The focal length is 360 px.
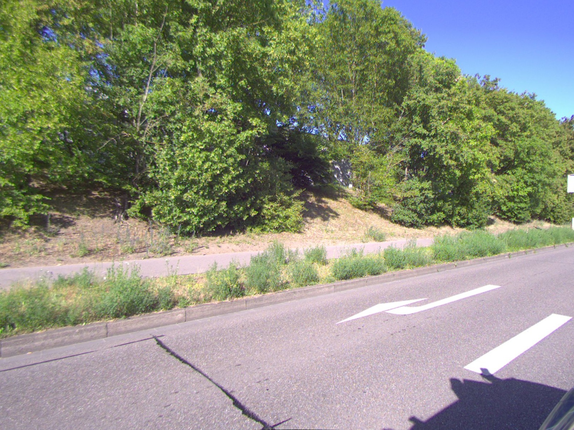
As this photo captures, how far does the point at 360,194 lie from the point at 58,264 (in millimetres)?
14479

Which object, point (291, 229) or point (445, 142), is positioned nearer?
point (291, 229)

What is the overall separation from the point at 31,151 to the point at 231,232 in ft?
18.1

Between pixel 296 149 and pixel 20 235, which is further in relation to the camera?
pixel 296 149

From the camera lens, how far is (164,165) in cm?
1001

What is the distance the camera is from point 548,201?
31.7m

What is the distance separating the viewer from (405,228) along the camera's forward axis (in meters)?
17.6

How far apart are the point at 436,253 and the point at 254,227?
5885mm

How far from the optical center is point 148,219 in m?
10.8

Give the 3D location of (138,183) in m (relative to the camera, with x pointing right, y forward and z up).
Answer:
(-5.22, 12.71, 1.08)

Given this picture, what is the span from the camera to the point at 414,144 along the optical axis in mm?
18564

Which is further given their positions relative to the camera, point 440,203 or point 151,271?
point 440,203

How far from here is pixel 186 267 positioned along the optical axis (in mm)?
7647

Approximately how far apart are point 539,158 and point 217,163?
26.8 meters

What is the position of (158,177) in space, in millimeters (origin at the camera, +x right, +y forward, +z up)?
(-3462, 9681, 966)

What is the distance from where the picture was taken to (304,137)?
17.7 meters

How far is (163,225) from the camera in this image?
10.0m

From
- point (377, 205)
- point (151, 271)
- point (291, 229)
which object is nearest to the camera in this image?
point (151, 271)

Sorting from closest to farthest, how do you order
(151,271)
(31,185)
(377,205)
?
(151,271)
(31,185)
(377,205)

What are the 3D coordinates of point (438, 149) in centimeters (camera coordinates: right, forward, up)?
(664, 1538, 278)

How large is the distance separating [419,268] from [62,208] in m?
9.77

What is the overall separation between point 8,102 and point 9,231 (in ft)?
9.29

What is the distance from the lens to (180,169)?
9.74m
